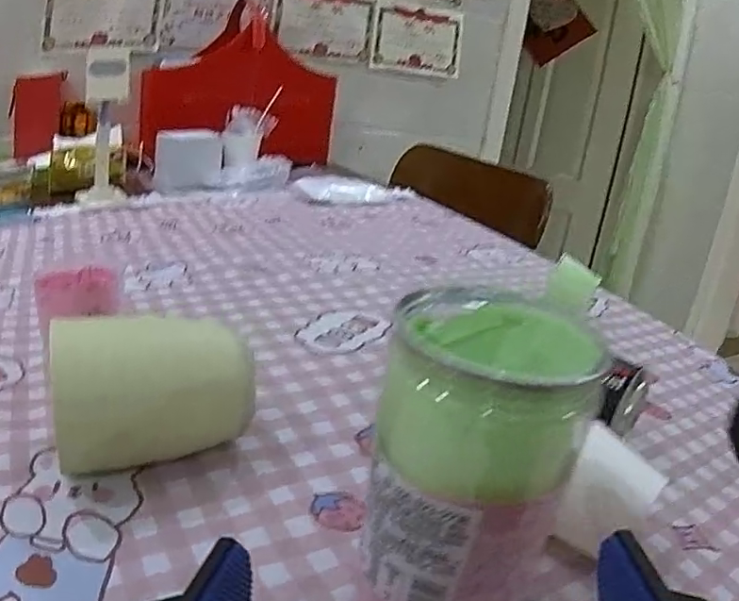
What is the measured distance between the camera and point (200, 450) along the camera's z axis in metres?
0.291

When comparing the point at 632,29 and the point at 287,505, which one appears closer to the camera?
the point at 287,505

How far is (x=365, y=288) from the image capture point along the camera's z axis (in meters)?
0.571

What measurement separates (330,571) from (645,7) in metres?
2.203

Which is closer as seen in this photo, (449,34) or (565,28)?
(449,34)

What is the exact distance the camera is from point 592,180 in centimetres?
233.0

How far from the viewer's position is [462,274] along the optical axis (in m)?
0.654

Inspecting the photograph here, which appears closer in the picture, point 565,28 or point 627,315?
point 627,315

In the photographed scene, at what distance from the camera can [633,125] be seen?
2165 mm

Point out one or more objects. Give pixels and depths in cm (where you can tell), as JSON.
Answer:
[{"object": "small pink cup", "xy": [75, 291], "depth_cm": 33.0}, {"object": "pale yellow cup", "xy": [149, 390], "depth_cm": 25.7}, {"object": "clear cup", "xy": [469, 479]}]

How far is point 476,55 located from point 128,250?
1320 millimetres

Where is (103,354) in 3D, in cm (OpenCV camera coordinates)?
(-12.4, 2.1, 24.9)

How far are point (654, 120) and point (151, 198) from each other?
6.608 ft

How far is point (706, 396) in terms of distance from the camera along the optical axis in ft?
1.471

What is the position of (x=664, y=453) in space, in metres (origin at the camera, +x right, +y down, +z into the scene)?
(0.203, 0.101, 0.353)

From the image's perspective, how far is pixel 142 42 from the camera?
3.813 feet

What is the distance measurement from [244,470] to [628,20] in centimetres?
245.5

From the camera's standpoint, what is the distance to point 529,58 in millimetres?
2372
